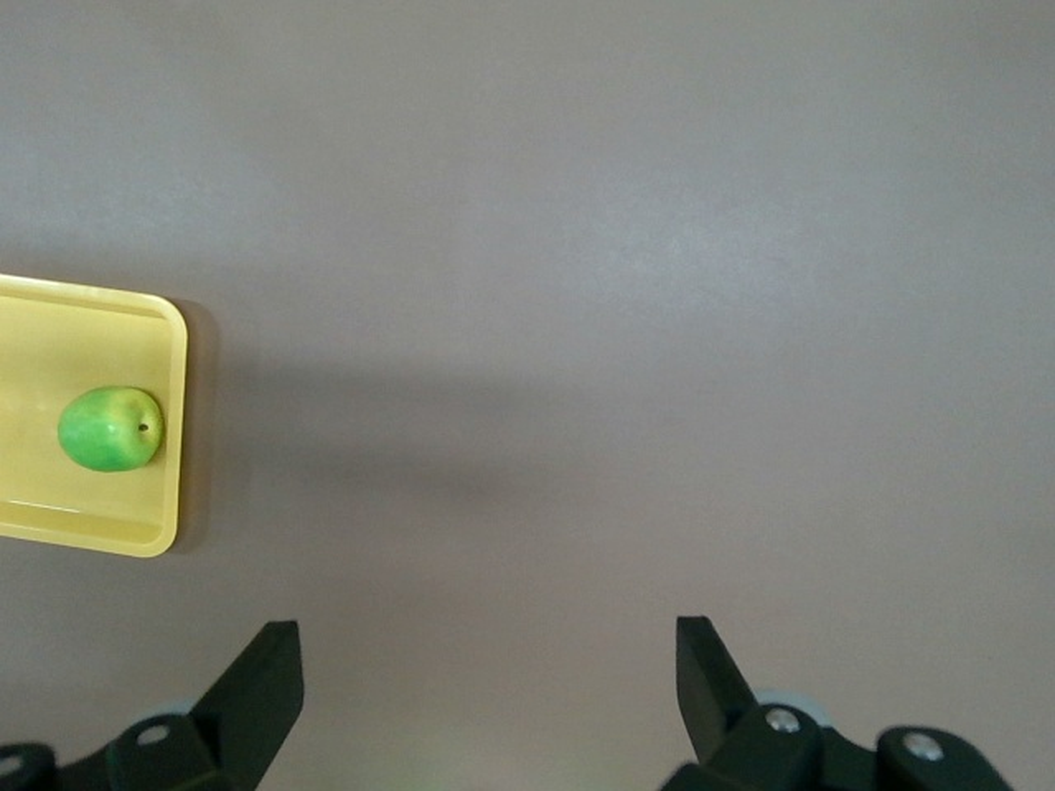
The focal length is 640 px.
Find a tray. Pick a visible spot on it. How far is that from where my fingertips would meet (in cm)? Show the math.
Where the fingertips would meet: pixel (489, 630), depth ≈ 16.4 cm
Tray: pixel (71, 338), depth ≈ 63.6 cm
Forward = object depth - fingertip depth = 63.6 - 16.4 = 47.2 cm
Right of the fingertips ≈ -45.2 cm
Down from the fingertips ≈ -12.0 cm
Straight-line distance = sqrt(forward^2 + right^2 + down^2) = sqrt(47.2^2 + (-45.2)^2 + (-12.0)^2) = 66.4 cm
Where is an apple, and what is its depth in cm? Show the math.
Location: (111, 429)
Edge pixels: (110, 388), (110, 470)
Span in the image = 470 - 388 = 82 px
True span ≈ 7.7 cm
Depth = focal length * true span / span in the image = 640 * 7.7 / 82 = 60.1 cm
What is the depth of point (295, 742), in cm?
69.5
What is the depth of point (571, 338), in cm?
60.8
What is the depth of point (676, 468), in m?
0.62
